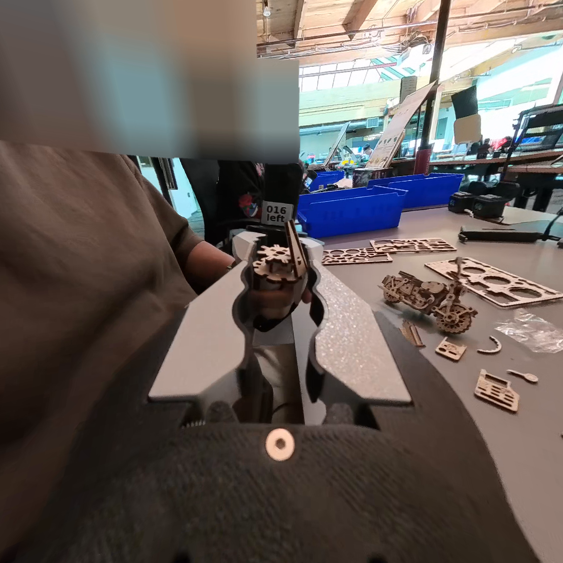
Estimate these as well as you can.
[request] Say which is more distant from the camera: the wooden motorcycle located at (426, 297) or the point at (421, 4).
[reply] point at (421, 4)
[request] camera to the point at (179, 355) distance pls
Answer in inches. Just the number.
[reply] 2.9
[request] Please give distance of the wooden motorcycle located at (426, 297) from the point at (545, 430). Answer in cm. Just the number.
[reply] 16.7
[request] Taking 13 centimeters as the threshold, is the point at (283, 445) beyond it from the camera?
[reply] No
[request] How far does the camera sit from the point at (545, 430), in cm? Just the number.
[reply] 18.3
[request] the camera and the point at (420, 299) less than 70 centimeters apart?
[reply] Yes
